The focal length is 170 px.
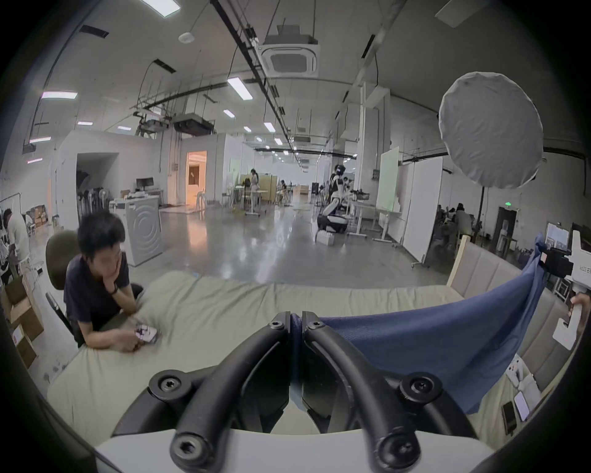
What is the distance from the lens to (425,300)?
0.769 metres

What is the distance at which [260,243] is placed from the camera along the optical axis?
2983mm

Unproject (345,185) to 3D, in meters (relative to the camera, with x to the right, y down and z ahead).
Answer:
(1.134, -1.185, 3.786)

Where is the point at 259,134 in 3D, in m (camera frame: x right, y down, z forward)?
(-1.546, -4.388, 6.517)

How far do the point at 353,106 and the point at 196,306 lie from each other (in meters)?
7.160

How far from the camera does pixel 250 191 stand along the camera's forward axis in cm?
554.4

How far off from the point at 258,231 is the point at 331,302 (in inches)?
121.24

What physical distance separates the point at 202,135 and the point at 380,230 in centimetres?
715.3

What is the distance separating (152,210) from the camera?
5.860 ft

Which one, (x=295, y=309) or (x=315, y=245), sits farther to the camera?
(x=315, y=245)

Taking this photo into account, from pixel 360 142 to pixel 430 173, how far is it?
3691 mm

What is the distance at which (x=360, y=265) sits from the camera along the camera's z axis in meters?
2.387

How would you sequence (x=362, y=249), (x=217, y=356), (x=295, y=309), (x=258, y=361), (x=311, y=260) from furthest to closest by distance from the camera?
(x=362, y=249)
(x=311, y=260)
(x=295, y=309)
(x=217, y=356)
(x=258, y=361)

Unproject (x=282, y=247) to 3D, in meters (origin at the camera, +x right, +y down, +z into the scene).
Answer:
(-0.225, 0.169, 2.877)

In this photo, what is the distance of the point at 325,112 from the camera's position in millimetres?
5878

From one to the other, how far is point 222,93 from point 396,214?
6.803 meters

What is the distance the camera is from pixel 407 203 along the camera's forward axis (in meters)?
3.069

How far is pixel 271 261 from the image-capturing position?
2361 mm

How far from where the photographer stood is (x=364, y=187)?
5.268m

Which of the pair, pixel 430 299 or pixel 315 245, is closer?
pixel 430 299

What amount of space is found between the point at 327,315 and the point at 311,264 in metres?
1.637

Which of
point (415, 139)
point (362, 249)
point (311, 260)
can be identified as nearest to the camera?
point (311, 260)

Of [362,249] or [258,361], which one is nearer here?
[258,361]
